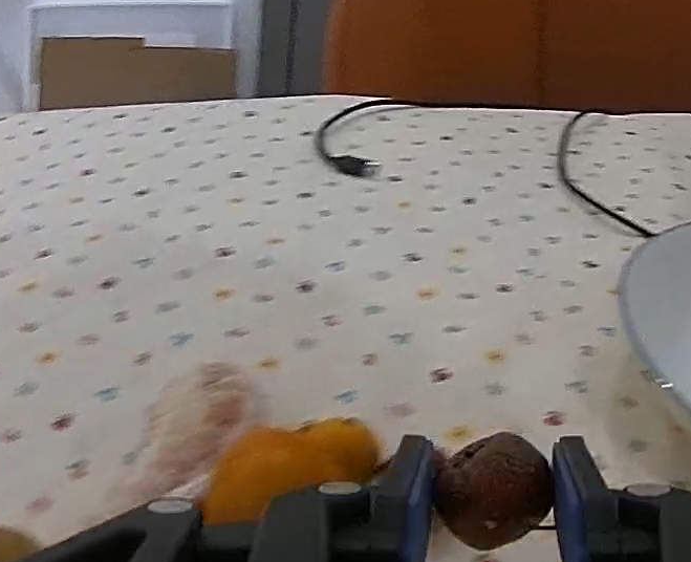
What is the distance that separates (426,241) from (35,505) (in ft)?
0.750

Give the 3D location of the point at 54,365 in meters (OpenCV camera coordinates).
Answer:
(-0.116, 0.033, 0.291)

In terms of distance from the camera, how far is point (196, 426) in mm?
245

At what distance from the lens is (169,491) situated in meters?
0.223

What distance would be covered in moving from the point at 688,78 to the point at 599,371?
53.1 cm

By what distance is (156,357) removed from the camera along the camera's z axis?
0.989 ft

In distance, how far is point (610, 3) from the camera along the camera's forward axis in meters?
0.697

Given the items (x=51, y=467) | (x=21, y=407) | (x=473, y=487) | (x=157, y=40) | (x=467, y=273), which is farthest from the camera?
(x=157, y=40)

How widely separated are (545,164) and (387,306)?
198 mm

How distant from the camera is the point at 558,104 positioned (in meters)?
0.723

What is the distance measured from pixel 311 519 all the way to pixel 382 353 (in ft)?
0.699

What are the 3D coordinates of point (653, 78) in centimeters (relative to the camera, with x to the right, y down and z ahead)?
(30.2, -20.5, 71.7)

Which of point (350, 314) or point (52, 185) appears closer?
point (350, 314)

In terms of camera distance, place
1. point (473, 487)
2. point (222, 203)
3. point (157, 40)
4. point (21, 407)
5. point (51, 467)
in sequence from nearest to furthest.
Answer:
point (473, 487), point (51, 467), point (21, 407), point (222, 203), point (157, 40)

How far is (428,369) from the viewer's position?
30.0 centimetres

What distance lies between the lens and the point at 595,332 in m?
0.324

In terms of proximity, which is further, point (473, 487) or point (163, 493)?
point (163, 493)

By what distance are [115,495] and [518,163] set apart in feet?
1.093

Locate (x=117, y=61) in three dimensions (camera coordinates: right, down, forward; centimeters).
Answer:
(-50.5, -46.4, 159.7)

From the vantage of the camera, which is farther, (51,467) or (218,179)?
(218,179)

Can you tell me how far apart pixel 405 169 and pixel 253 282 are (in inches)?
5.81

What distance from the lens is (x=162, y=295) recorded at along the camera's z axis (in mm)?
336

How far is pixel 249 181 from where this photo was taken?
43.1cm
